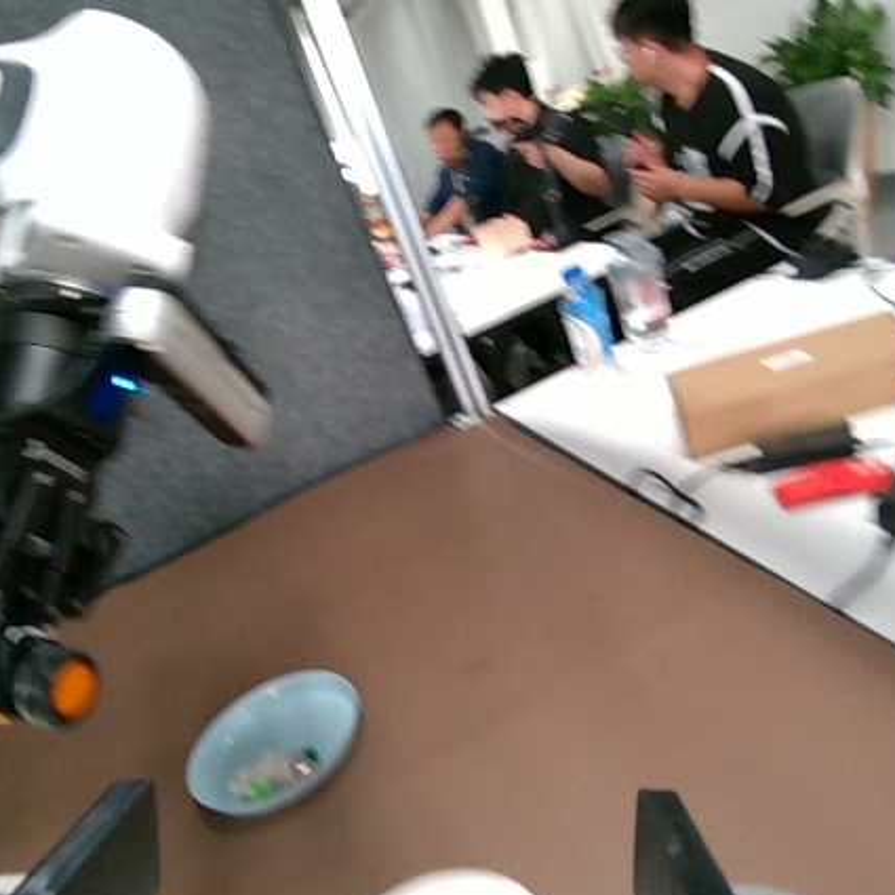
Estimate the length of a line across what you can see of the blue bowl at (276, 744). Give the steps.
Physical size ~ 18.4 cm
Edges: (193, 799), (356, 691)
Apparent size = sqrt((356 - 193)**2 + (799 - 691)**2) = 196 px
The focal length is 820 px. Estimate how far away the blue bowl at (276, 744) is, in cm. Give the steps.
Depth = focal length * physical size / apparent size = 820 * 18.4 / 196 = 77.0 cm
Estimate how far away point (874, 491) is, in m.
0.859
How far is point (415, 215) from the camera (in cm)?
135.7
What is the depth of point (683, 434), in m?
1.074
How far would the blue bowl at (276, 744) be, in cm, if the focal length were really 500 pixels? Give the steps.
Depth = focal length * physical size / apparent size = 500 * 18.4 / 196 = 46.9 cm
